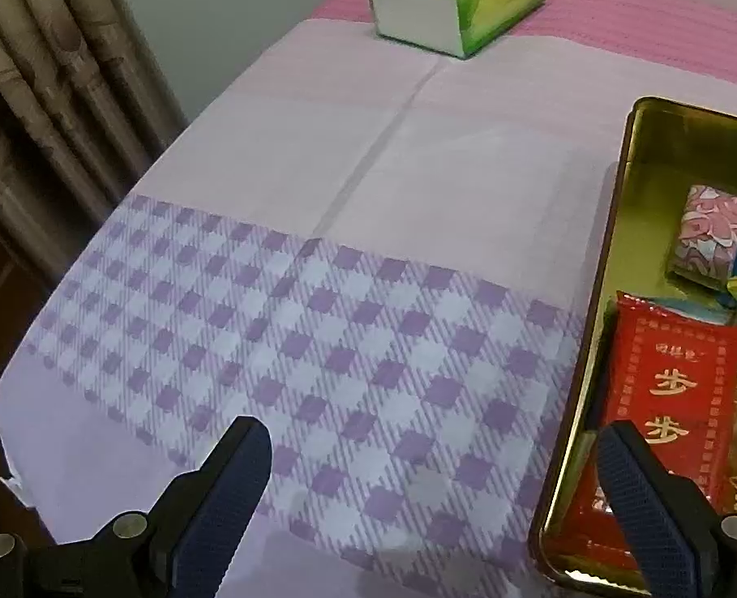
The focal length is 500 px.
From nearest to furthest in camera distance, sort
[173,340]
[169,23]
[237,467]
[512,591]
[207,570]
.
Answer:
[207,570] → [237,467] → [512,591] → [173,340] → [169,23]

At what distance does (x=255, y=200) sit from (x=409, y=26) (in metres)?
0.19

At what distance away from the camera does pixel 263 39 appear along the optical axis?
686 millimetres

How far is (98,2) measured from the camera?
2.222 ft

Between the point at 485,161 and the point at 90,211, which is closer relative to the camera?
the point at 485,161

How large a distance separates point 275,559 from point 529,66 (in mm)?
351

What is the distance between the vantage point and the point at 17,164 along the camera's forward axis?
68.7 cm

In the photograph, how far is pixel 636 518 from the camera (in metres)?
0.08

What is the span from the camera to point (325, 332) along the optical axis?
0.773 feet

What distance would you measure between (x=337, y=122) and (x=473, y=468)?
0.799ft

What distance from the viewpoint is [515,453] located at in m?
0.18

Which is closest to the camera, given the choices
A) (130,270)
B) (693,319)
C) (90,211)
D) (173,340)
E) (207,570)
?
(207,570)

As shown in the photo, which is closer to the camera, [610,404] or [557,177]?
[610,404]

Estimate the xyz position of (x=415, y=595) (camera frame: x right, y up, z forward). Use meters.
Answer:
(0.014, -0.111, 0.162)

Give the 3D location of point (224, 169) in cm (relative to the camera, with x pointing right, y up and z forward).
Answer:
(-10.1, 8.8, 32.6)

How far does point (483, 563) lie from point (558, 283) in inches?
5.14

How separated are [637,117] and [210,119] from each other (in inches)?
12.22

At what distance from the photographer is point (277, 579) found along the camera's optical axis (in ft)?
0.58

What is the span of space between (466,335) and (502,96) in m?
0.18

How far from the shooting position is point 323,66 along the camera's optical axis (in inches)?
14.85

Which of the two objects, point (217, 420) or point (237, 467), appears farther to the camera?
point (217, 420)

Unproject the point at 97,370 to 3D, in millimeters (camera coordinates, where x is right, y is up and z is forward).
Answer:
(-158, -41, 256)

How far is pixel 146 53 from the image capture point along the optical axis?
0.82 metres
